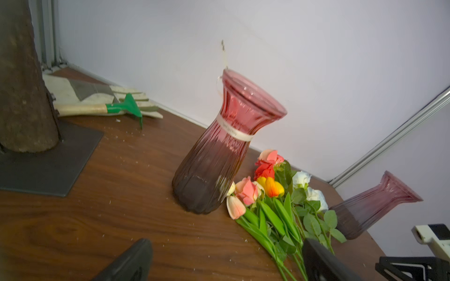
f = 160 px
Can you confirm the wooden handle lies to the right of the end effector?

no

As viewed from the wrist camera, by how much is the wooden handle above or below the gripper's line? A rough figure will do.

Jog 1 in up.

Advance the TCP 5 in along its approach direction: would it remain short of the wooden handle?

yes

